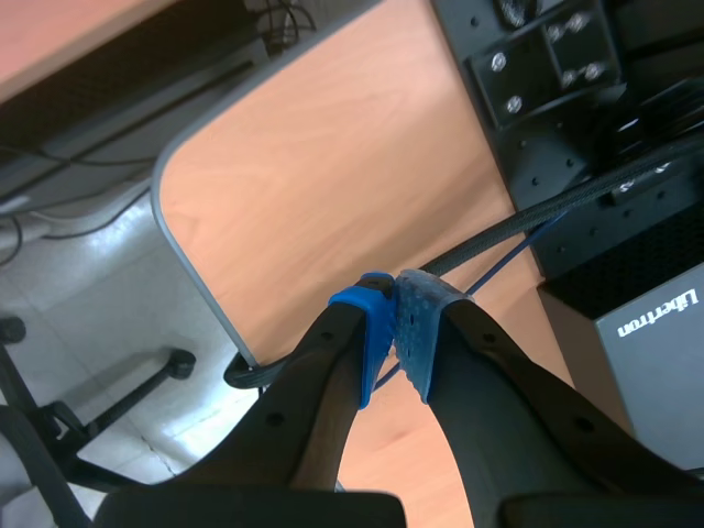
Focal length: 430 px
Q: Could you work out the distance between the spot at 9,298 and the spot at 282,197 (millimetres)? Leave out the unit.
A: 1108
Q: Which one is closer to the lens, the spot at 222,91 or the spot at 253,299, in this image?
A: spot at 253,299
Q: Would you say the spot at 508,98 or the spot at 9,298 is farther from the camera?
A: spot at 9,298
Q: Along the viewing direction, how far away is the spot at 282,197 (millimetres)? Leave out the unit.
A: 317
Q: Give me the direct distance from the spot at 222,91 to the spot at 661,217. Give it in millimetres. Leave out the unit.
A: 517
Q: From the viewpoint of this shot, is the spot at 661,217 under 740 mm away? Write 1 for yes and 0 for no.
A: 1
